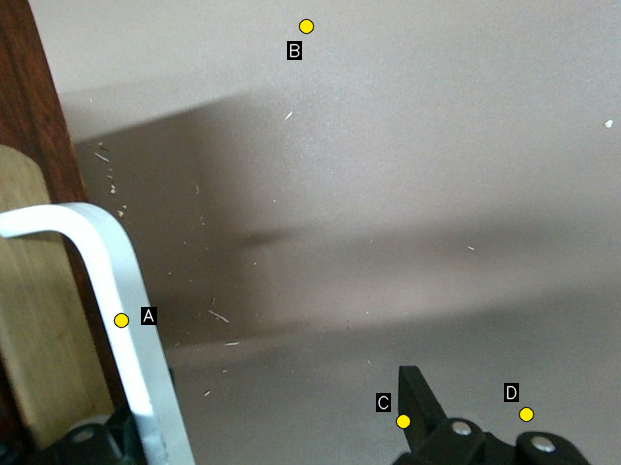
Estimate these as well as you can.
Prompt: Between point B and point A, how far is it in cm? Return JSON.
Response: {"value_cm": 19.7}

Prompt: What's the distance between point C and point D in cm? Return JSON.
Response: {"value_cm": 15.4}

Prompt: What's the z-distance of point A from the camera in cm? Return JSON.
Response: {"value_cm": 11.0}

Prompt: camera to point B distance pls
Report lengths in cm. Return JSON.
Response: {"value_cm": 22.5}

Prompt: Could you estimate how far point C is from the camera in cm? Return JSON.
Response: {"value_cm": 14.4}

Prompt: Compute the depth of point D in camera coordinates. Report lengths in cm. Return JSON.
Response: {"value_cm": 24.6}

